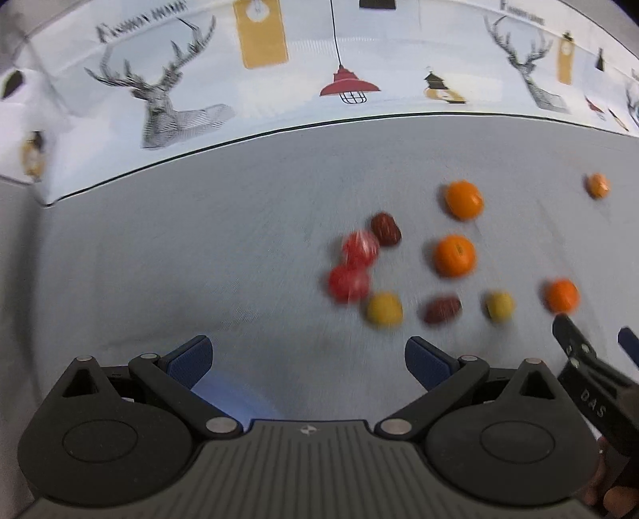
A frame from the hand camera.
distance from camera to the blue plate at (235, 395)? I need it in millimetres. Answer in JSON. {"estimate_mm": 186}
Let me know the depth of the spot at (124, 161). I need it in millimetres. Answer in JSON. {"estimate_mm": 302}
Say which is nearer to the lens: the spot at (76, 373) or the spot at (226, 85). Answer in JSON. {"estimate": "spot at (76, 373)"}
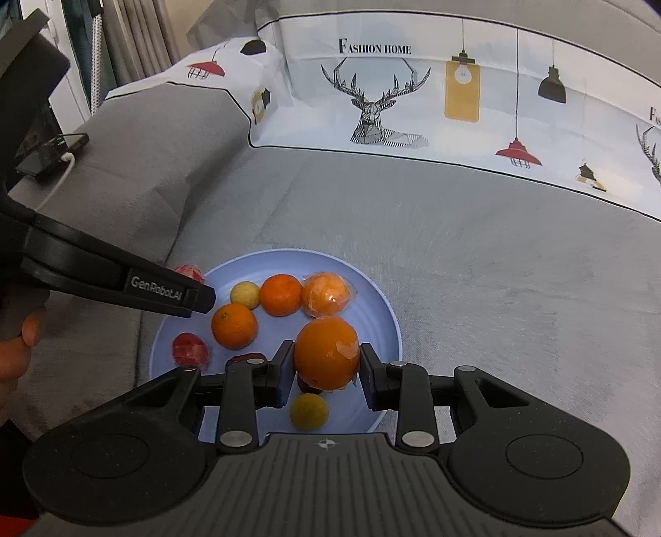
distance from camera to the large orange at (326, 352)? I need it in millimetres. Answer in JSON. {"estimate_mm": 126}
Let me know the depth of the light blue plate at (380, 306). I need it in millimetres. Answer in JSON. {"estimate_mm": 239}
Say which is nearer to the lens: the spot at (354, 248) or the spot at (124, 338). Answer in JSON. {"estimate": "spot at (124, 338)"}
